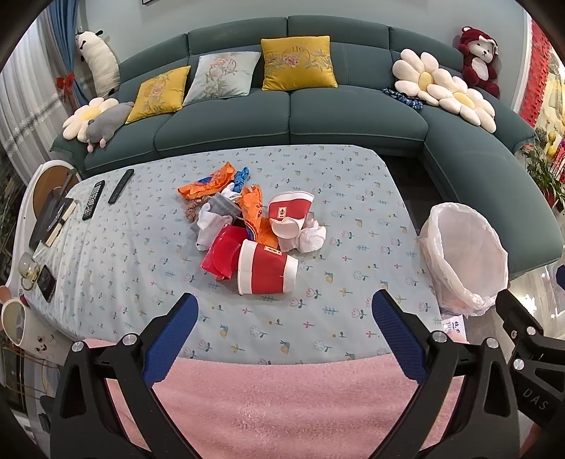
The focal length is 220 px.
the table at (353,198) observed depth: 0.45 m
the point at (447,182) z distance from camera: 0.69 m
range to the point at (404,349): 0.07 m
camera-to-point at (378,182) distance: 0.48 m
